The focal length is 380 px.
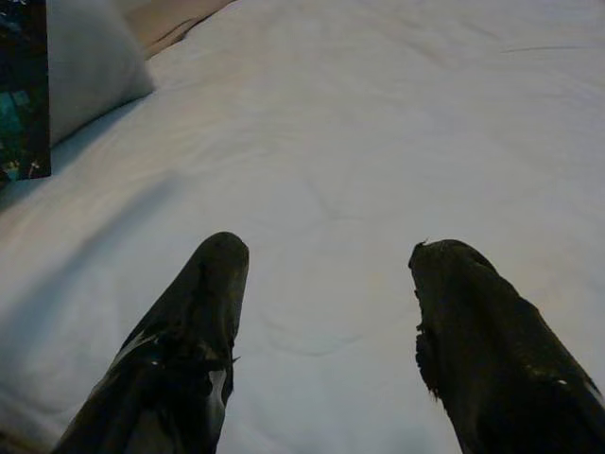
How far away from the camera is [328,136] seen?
40.9 centimetres

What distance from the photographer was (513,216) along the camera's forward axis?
311mm

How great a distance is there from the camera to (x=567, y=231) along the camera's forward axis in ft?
0.969

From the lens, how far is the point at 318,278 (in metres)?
0.283

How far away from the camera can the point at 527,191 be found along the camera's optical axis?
329 millimetres

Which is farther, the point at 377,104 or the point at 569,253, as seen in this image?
the point at 377,104

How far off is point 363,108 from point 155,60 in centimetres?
36.8

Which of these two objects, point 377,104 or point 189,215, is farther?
point 377,104

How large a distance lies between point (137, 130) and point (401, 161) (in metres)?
0.308

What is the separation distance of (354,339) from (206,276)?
0.623 feet

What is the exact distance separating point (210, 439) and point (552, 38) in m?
0.665

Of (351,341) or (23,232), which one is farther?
(23,232)

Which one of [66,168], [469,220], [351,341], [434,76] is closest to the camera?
[351,341]

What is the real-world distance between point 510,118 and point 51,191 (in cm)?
48.3

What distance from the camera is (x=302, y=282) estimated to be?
281 millimetres

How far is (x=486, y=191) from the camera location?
333 millimetres

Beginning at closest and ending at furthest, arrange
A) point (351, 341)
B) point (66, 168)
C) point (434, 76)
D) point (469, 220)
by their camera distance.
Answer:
point (351, 341) → point (469, 220) → point (66, 168) → point (434, 76)

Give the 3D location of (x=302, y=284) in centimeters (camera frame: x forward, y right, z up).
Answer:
(28.0, 0.0, -4.4)

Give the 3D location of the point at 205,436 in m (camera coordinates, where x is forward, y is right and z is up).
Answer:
(0.068, -0.017, -0.038)

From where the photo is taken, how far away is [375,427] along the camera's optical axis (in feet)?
0.724

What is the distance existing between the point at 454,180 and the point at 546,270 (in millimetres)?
111

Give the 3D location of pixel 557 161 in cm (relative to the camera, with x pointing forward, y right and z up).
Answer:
(35.3, 23.8, 5.8)

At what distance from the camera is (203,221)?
1.086 feet
